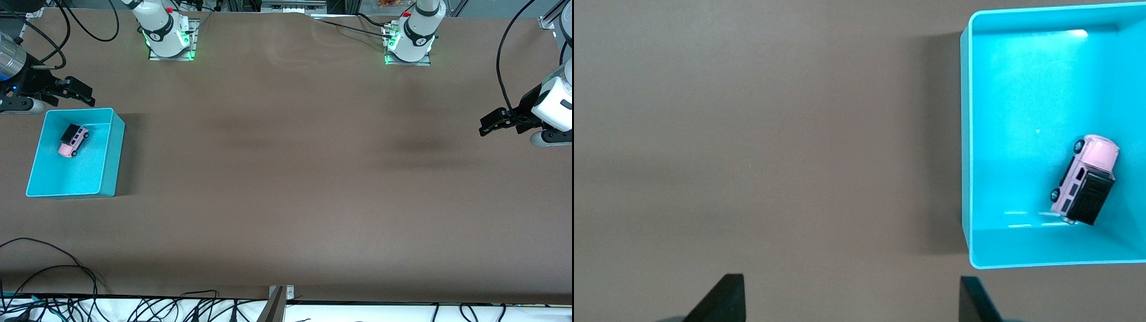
Along the line the hand is pointing, how far ahead of the fingertips does the pink jeep toy @ (1085, 191) lie? Spell it out.
Answer:
three hundred thirty-four millimetres
Where's the turquoise bin @ (967, 158) relative to the claw, left or right?
Answer:
right
In gripper-forward terms, how far away is the turquoise bin @ (967, 158) from the tips? Spell it out.
Answer:
three hundred twenty-one millimetres
teleop check: sideways distance from claw to the pink jeep toy @ (1085, 191)? Spell it out.
Answer:
two hundred ninety-eight millimetres right
by how far is the turquoise bin @ (967, 158) above or below the gripper axis in the wrist cam image
Spell it out.
Answer:
thirteen millimetres up
